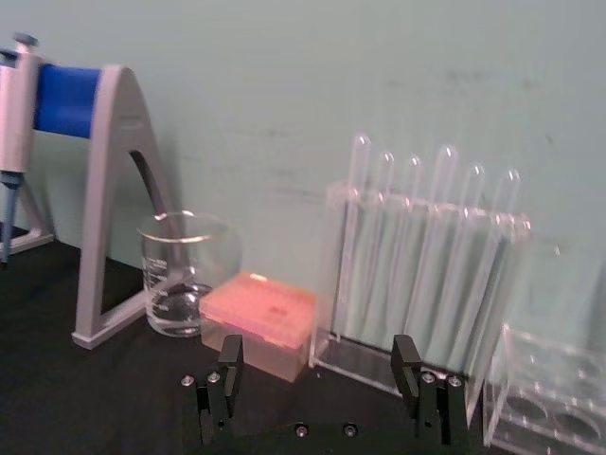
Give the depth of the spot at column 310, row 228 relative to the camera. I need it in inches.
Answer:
16.4 inches
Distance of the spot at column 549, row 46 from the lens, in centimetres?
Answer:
28.2 centimetres
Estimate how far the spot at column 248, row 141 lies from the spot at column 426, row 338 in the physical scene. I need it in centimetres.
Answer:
28.6 centimetres
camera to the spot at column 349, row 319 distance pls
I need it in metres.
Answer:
0.419 metres
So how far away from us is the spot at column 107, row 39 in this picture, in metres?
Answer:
0.457 metres
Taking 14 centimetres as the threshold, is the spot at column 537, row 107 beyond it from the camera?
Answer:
yes
